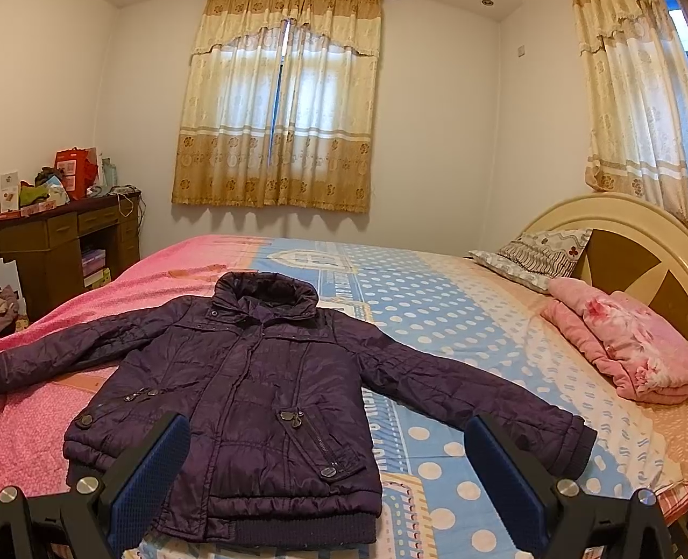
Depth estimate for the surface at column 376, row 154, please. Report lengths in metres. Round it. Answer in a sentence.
The distance between the lens and the surface at column 376, row 154 is 2.3 metres.
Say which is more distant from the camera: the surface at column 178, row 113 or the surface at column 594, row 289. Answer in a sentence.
Between the surface at column 594, row 289 and the surface at column 178, row 113, the one that lies farther from the camera is the surface at column 178, row 113.
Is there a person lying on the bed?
No, nobody is on the bed.
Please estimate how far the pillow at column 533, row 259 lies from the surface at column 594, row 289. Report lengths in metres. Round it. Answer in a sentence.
Measured point to point, the pillow at column 533, row 259 and the surface at column 594, row 289 are 0.7 metres apart.
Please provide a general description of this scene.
The photo shows a bedroom with pale walls, patterned curtains over the windows and a bed with a curved headboard. A dark purple padded jacket lies on the colourful bedding, with a folded pink floral quilt and pillows near the headboard. A wooden desk holding assorted items stands to the left, and two gripper fingers are visible at the bottom.
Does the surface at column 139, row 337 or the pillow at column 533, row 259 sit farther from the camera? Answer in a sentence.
Of the pair the surface at column 139, row 337 and the pillow at column 533, row 259, the one farther out is the pillow at column 533, row 259.
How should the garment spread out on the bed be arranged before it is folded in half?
Lay both sleeves inward across the front.
